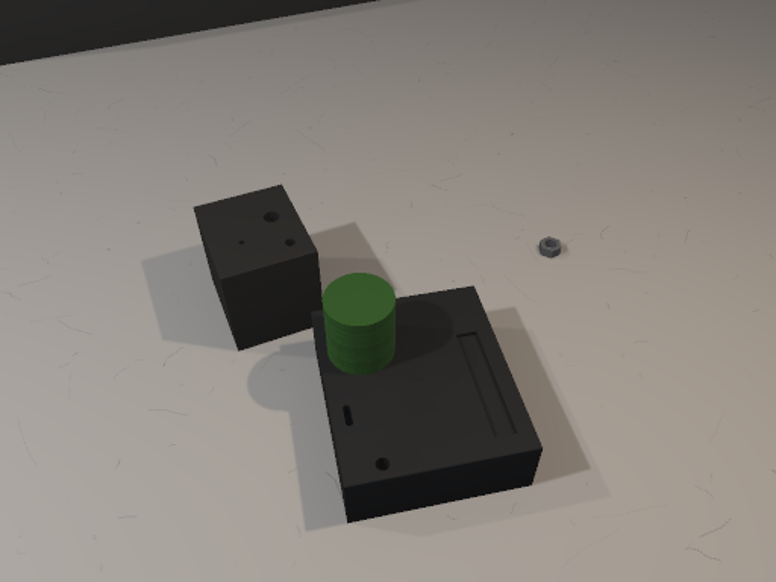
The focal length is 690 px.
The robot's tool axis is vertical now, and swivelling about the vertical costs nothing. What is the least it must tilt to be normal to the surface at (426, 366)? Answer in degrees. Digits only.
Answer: 0
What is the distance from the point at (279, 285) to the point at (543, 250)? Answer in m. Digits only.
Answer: 0.23
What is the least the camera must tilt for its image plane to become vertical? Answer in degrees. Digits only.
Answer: 46
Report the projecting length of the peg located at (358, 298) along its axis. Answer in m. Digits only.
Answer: 0.05
